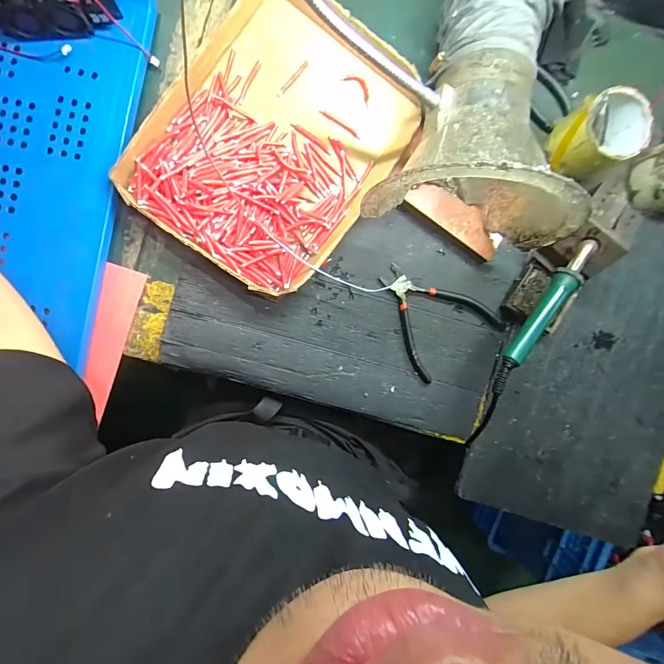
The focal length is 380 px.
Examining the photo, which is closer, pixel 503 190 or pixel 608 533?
pixel 503 190

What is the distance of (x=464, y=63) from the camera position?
384 mm

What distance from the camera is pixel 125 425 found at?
580mm

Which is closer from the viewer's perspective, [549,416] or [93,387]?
[93,387]

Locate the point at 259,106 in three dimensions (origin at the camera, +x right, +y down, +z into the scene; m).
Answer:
(-0.086, -0.269, 0.457)

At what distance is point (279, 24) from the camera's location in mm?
457

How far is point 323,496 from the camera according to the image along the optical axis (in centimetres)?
30.5

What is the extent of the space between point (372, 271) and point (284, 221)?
0.405 feet

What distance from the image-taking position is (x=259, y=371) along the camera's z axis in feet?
1.554

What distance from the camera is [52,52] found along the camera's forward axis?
42.3 cm

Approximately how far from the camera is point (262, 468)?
29.5cm

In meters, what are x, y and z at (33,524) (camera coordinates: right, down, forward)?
(-0.142, 0.092, 0.182)

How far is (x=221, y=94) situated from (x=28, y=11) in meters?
0.199

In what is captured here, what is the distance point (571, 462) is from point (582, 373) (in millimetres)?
117

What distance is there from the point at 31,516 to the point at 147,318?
302 mm

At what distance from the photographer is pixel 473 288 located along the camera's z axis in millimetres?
494

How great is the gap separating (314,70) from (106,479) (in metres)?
0.480

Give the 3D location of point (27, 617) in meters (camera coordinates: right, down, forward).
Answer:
(-0.118, 0.111, 0.149)

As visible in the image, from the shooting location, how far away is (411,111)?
480mm

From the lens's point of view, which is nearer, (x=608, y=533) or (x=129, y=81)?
(x=129, y=81)

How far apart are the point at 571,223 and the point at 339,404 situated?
0.319m
